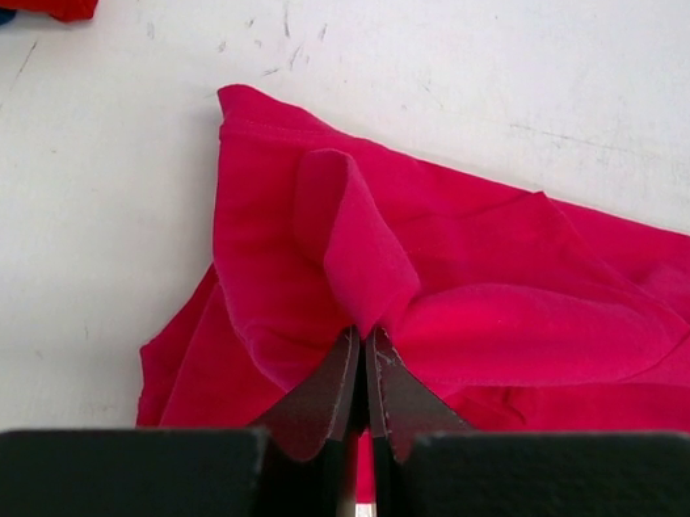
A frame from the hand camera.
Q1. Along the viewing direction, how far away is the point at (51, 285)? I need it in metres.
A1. 0.231 metres

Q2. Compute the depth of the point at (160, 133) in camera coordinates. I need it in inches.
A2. 10.2 inches

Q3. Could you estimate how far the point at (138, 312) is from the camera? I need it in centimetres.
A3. 23.5 centimetres

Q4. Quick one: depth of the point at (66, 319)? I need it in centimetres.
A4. 22.8 centimetres

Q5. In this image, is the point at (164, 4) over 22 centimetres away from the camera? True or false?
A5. True

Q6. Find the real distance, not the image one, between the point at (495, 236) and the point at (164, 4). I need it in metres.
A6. 0.212 metres

